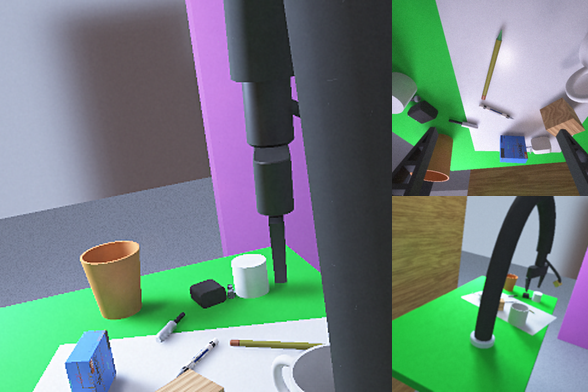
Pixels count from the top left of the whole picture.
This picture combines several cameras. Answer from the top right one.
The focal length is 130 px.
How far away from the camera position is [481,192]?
2.068 feet

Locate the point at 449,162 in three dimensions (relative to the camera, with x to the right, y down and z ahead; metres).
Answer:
(-0.097, 0.155, 0.313)

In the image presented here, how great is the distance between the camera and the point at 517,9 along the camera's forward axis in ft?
0.49

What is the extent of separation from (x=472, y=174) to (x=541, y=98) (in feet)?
2.12

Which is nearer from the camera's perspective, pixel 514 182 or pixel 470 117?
pixel 470 117

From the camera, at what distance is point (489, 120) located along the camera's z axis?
294 millimetres

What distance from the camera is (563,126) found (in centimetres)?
21.9

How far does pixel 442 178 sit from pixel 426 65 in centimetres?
27.8

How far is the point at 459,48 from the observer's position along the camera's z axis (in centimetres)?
18.3

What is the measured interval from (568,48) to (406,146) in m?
2.76

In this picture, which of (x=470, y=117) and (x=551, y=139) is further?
(x=551, y=139)

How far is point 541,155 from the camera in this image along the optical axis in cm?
40.8

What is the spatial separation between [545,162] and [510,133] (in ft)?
0.74

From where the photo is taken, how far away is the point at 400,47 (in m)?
0.19

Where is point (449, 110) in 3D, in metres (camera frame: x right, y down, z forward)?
(-0.085, 0.026, 0.277)

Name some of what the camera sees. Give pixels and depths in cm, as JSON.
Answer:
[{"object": "cube", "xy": [561, 118], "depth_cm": 21.8}, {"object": "cylinder", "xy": [392, 93], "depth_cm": 18.9}, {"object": "plug", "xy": [465, 124], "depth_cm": 29.3}, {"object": "bolt", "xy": [416, 99], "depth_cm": 24.2}, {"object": "charger", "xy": [422, 112], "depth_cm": 24.8}, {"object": "box", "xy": [513, 149], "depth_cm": 30.8}]

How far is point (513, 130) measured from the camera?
1.046ft
